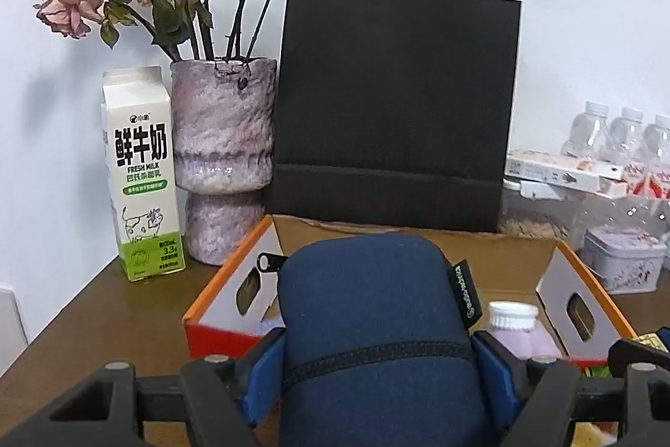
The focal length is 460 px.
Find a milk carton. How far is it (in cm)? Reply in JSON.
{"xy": [138, 137], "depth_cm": 42.2}
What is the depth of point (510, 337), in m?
0.33
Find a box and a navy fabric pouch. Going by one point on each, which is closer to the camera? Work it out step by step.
Box: pixel (542, 272), depth ~ 49.6 cm
Navy fabric pouch: pixel (378, 369), depth ~ 12.3 cm
Depths: 12.3 < 49.6
Answer: navy fabric pouch
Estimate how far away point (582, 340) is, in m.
0.37
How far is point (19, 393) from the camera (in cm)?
26.7
